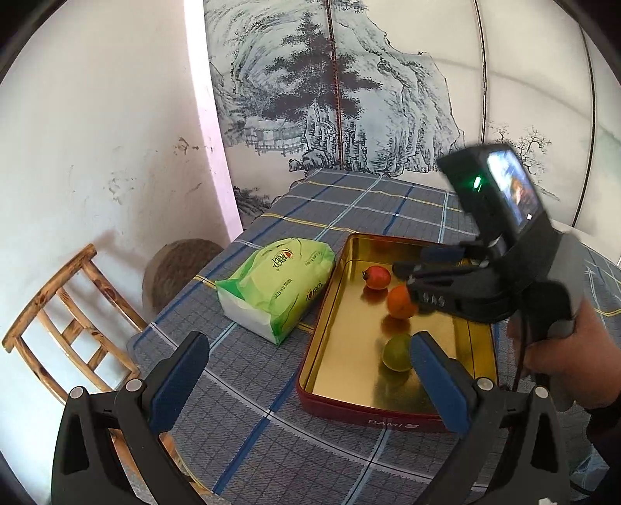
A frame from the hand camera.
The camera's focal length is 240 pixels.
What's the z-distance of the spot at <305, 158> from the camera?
83.5 cm
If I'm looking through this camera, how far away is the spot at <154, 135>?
66.2 cm
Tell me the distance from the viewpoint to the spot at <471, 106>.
53.1 cm
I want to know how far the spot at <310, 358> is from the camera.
19.0 cm
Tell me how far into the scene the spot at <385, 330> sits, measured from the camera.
25.4 cm
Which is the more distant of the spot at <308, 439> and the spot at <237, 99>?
the spot at <237, 99>
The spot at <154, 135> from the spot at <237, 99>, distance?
34.0 cm
